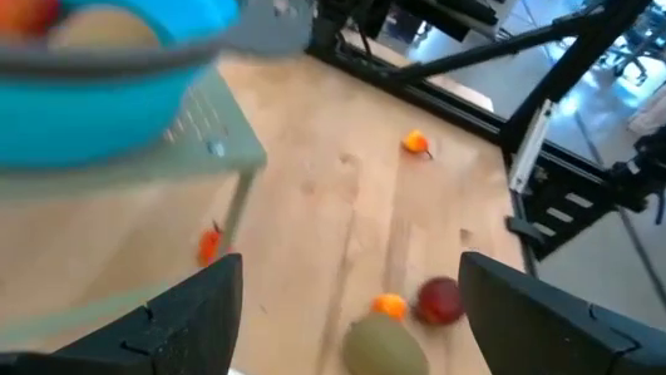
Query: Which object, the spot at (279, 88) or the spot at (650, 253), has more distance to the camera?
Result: The spot at (650, 253)
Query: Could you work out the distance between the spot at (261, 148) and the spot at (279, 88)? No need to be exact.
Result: 0.36 m
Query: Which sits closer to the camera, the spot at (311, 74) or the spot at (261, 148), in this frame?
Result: The spot at (261, 148)
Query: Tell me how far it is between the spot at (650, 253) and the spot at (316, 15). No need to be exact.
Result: 2.80 m
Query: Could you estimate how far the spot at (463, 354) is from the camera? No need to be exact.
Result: 0.39 m
